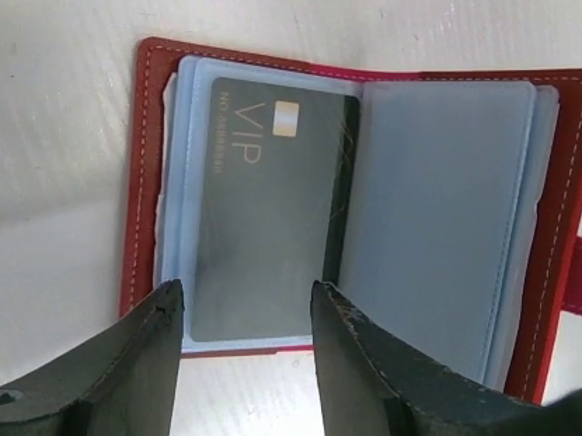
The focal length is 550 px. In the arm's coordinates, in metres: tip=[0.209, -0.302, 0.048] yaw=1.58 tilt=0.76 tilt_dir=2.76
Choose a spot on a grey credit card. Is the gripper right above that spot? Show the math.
Grey credit card: pixel (262, 215)
Going straight down, the gripper lands at: (212, 265)
Offset right in the image ≈ 0.017 m
Offset up in the image ≈ 0.016 m
Image right, in the arm's axes = (cos(yaw), sin(yaw)) = (cos(1.58), sin(1.58)) = (-0.009, 1.000)
Image up, in the arm's axes = (-sin(yaw), cos(yaw)) = (-1.000, -0.009)
Move = offset right × image right + offset up × image up = 0.017 × (-0.009, 1.000) + 0.016 × (-1.000, -0.009) = (-0.016, 0.017) m
Goal = tip + move = (0.209, -0.302) + (-0.016, 0.017) = (0.193, -0.285) m
Length of the move = √((-0.016)² + 0.017²) = 0.023 m
Lined up (within 0.02 m)? 0.023 ≥ 0.02, so no
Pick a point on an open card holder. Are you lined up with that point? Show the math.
Open card holder: pixel (438, 222)
Going straight down, the gripper lands at: (212, 265)
Offset right in the image ≈ 0.056 m
Offset up in the image ≈ 0.017 m
Image right, in the arm's axes = (cos(yaw), sin(yaw)) = (cos(1.58), sin(1.58)) = (-0.009, 1.000)
Image up, in the arm's axes = (-sin(yaw), cos(yaw)) = (-1.000, -0.009)
Move = offset right × image right + offset up × image up = 0.056 × (-0.009, 1.000) + 0.017 × (-1.000, -0.009) = (-0.018, 0.056) m
Goal = tip + move = (0.209, -0.302) + (-0.018, 0.056) = (0.191, -0.246) m
Length of the move = √((-0.018)² + 0.056²) = 0.059 m
Lined up (within 0.02 m)? 0.059 ≥ 0.02, so no
